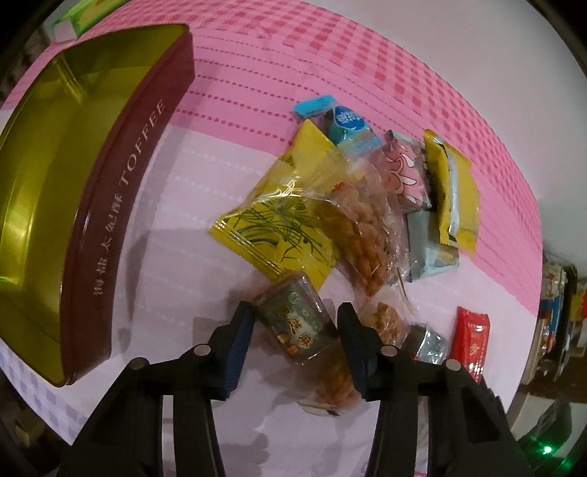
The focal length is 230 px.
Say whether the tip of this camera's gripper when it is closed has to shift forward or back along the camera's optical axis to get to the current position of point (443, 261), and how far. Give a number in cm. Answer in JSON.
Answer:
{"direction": "forward", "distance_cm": 1.9}

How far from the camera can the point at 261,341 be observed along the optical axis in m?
0.126

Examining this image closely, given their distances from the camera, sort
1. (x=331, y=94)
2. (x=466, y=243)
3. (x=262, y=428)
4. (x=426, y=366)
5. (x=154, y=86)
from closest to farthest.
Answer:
1. (x=426, y=366)
2. (x=154, y=86)
3. (x=262, y=428)
4. (x=466, y=243)
5. (x=331, y=94)

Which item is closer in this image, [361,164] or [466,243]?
[361,164]

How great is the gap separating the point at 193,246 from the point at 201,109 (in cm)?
10.0

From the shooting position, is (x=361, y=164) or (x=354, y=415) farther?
(x=354, y=415)

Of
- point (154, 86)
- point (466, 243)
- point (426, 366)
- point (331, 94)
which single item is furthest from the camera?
point (331, 94)

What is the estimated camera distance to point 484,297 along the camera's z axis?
188 mm

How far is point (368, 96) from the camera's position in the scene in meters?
0.170

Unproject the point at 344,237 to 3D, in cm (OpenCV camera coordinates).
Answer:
(2.8, -0.6, 12.2)

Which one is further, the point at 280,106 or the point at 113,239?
the point at 280,106

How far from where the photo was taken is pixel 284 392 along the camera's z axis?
0.125m

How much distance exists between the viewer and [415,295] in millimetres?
158

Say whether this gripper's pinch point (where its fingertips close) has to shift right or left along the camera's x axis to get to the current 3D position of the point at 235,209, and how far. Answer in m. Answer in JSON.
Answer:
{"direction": "left", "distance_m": 0.032}

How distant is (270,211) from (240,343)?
0.228 feet

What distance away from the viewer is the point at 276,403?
12.3 cm

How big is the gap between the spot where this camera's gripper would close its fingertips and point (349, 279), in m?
0.041

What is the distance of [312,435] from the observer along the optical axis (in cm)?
12.5

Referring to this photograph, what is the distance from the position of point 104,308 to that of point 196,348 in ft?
0.259

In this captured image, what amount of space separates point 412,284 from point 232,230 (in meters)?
0.136

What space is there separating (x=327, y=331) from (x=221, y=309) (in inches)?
2.41

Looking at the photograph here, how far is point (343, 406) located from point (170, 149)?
7.76 inches

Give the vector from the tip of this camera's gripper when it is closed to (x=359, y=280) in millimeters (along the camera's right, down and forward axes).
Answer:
(41, -14, 6)

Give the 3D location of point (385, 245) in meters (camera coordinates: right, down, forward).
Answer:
(0.052, -0.002, 0.121)

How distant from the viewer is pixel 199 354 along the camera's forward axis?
0.073 metres

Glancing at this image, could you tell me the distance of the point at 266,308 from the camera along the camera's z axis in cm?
11.0

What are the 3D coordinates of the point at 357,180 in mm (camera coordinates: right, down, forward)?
(32, -35, 110)
